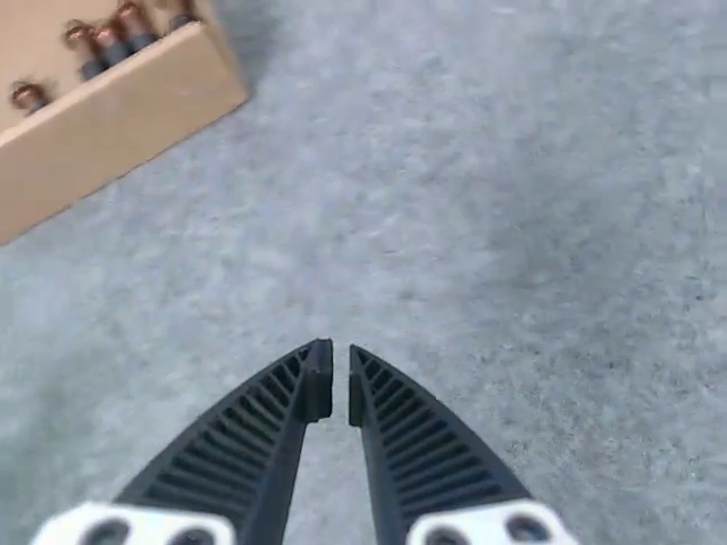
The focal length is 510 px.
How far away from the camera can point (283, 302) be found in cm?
27.9

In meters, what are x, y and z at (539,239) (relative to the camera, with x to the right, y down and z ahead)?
(0.087, -0.018, 0.271)

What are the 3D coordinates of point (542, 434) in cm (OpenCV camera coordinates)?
(8.2, 7.9, 25.1)

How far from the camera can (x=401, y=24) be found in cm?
30.7

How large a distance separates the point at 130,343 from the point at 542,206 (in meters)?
0.236

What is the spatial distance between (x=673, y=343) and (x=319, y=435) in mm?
182

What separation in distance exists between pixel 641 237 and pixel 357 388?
8.22 inches

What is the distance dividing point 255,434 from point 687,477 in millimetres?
229

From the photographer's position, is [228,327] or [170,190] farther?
[170,190]

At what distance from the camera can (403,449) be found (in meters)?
0.097

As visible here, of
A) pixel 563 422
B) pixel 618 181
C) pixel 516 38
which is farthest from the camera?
pixel 516 38

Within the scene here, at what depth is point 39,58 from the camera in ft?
1.079

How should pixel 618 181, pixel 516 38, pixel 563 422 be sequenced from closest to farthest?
pixel 563 422
pixel 618 181
pixel 516 38

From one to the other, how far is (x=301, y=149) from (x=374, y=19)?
92 millimetres

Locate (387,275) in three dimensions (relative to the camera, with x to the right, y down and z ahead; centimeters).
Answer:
(0.7, 0.1, 27.6)

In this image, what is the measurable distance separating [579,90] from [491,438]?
0.195m

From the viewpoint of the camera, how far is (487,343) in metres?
0.263

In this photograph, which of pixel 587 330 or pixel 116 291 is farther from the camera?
pixel 116 291

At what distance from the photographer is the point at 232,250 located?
11.36 inches

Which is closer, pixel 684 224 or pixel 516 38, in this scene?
pixel 684 224

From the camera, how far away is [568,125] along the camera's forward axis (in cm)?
28.2

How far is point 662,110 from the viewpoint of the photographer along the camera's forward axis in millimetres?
278

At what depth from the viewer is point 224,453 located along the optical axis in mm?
92
